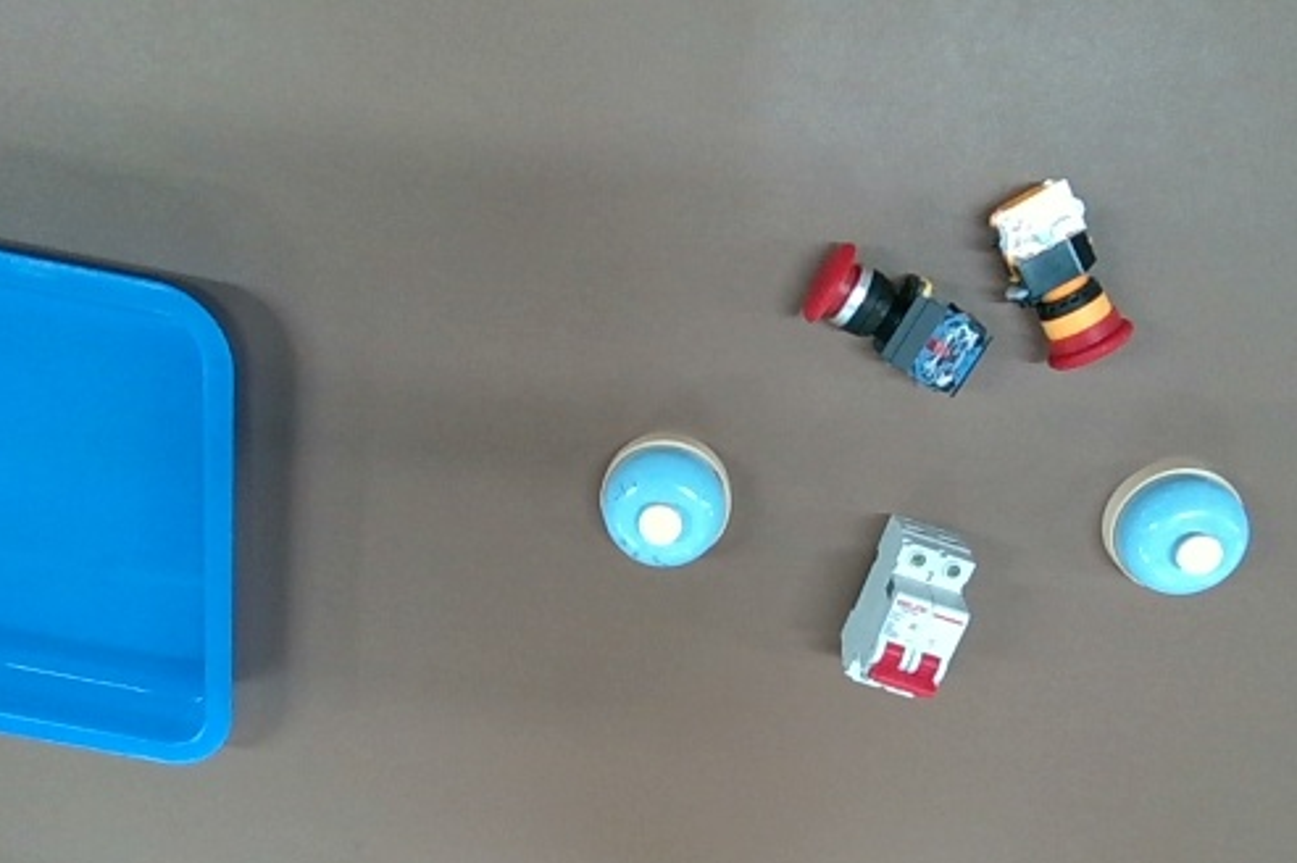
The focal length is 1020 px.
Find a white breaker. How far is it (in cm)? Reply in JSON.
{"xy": [911, 616], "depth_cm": 46.3}
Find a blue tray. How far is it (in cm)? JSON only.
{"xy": [40, 401], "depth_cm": 51.0}
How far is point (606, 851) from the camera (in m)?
0.601
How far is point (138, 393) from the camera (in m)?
0.505
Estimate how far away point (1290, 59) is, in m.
0.421
